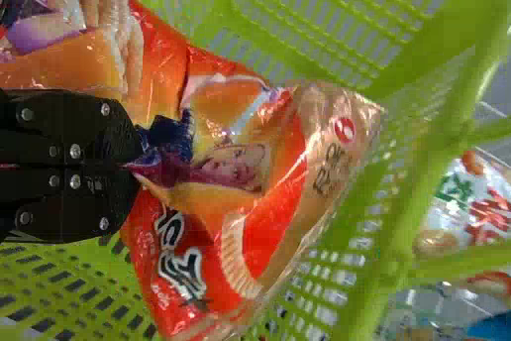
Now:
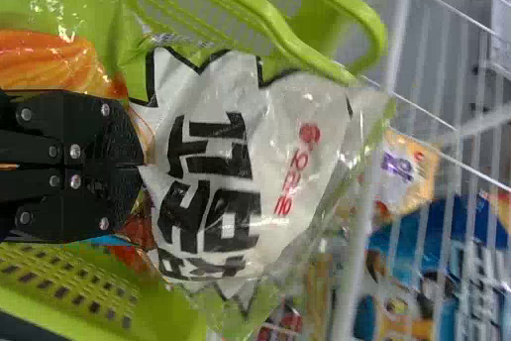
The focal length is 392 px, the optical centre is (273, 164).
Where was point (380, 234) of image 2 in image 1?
[509, 324]
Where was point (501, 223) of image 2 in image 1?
out of view
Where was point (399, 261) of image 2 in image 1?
out of view
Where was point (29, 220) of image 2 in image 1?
on the gripper
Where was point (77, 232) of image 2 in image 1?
on the gripper
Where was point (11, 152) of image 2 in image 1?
on the gripper
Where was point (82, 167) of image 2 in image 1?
on the gripper
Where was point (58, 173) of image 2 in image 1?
on the gripper
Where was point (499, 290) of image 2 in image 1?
out of view
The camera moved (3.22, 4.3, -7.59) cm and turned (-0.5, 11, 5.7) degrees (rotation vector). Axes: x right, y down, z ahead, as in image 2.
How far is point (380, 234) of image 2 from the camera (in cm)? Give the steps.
Match in image 1: (509, 324)
Lens distortion: small
Corrected for the turn = (509, 324) rotated by (0.5, -11, -5.7) degrees = (428, 287)
Shift in y = 287 - 234 = 53 px
Pixels from centre = 287 - 164 = 123 px
Depth = (focal length · move down - pixels from centre · move ahead) / shift = (392 · 4.3 - 123 · (-7.59)) / 53 = (1685.6 - (-933.57)) / 53 = 2619.17 / 53 = 49.4 cm
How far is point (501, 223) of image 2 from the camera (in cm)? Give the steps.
Match in image 1: out of view, so can't triangulate
Depth by eye ≈ 37.0 cm
